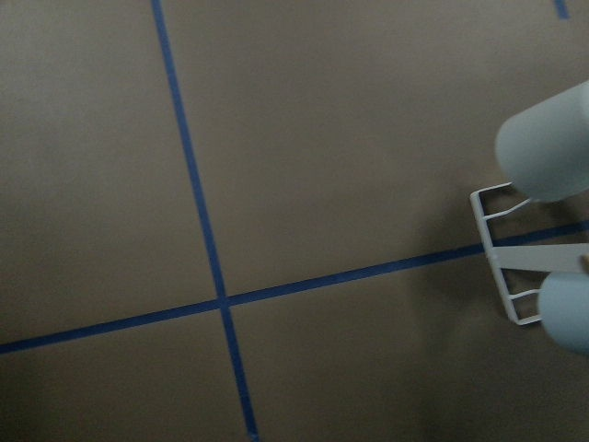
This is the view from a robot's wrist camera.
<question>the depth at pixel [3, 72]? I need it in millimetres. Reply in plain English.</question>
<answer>Pixel [3, 72] appears at a camera distance of 456 millimetres.</answer>
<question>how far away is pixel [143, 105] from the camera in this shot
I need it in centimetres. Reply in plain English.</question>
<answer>From the lens, pixel [143, 105] is about 44.5 centimetres away.</answer>
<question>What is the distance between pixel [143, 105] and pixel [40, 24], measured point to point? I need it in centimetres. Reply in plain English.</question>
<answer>The distance from pixel [143, 105] to pixel [40, 24] is 14.9 centimetres.</answer>
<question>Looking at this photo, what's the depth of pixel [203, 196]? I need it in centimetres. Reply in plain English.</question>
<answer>Seen from the camera, pixel [203, 196] lies at a depth of 43.5 centimetres.</answer>
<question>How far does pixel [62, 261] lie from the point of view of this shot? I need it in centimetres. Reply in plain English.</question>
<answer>Along the camera's viewing axis, pixel [62, 261] is 43.9 centimetres out.</answer>
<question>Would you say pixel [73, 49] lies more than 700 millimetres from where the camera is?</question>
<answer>no</answer>
